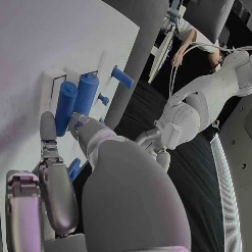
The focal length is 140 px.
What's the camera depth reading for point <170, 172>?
144.5 centimetres.
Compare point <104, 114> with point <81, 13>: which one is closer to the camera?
Point <81, 13>.
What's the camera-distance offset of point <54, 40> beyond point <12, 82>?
2.6 centimetres.
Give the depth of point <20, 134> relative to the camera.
10.8 centimetres.
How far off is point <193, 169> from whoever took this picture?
181.5 centimetres.
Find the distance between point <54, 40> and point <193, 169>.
204.6 centimetres.
